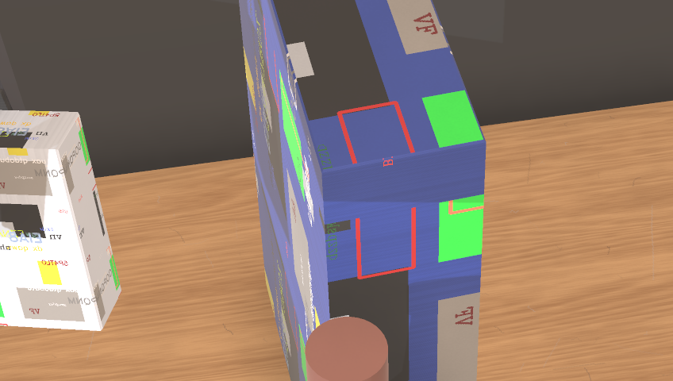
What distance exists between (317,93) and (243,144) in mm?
393

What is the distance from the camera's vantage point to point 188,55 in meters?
1.01

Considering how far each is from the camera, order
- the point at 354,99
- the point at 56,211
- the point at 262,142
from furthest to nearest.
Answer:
the point at 262,142 → the point at 56,211 → the point at 354,99

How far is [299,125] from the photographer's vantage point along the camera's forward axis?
2.282 feet

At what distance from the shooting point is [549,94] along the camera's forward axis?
1.08 m

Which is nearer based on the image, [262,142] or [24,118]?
[24,118]

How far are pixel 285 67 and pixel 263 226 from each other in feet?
0.80

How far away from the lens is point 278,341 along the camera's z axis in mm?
972

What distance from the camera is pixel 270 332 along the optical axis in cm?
97.6

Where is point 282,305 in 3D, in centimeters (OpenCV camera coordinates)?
(-2.7, 5.6, 92.2)

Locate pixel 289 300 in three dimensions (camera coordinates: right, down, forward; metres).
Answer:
(-0.022, 0.051, 0.877)

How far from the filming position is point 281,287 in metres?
0.91

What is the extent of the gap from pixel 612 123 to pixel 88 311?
414 mm

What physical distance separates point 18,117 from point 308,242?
12.3cm

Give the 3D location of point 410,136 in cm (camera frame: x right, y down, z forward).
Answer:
(2.6, -1.9, 66.4)

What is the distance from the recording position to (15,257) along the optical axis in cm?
74.5

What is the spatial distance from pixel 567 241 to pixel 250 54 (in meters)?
0.25

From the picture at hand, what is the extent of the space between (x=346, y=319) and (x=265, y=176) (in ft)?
0.66

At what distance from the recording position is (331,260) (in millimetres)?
692

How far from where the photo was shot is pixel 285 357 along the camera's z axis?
37.86 inches

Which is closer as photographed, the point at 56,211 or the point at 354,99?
the point at 354,99

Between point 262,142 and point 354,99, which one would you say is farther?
point 262,142

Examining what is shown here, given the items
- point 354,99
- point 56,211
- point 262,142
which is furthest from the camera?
point 262,142
